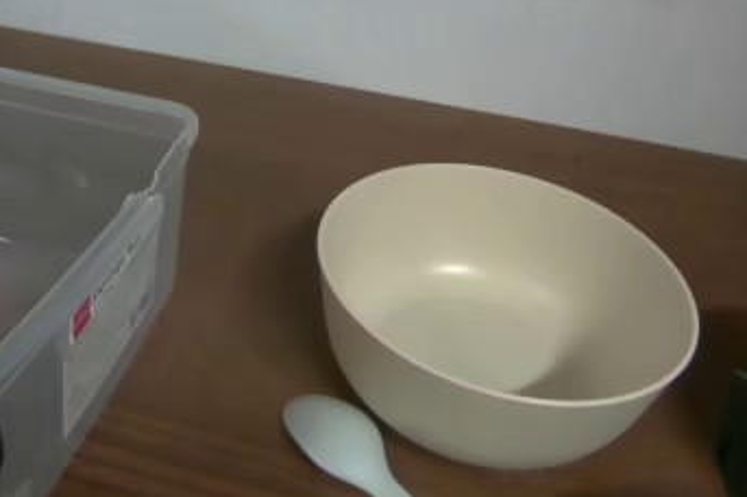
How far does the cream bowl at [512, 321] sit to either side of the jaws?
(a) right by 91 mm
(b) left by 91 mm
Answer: a
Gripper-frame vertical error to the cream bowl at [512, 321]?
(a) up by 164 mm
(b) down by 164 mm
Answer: b
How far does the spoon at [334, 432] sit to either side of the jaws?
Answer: Left by 3 mm.
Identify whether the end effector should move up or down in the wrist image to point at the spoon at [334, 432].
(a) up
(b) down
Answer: b
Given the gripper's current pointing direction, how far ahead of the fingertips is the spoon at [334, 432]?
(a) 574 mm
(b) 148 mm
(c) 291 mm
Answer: b
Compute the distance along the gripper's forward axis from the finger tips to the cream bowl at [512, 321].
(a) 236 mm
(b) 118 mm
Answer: a
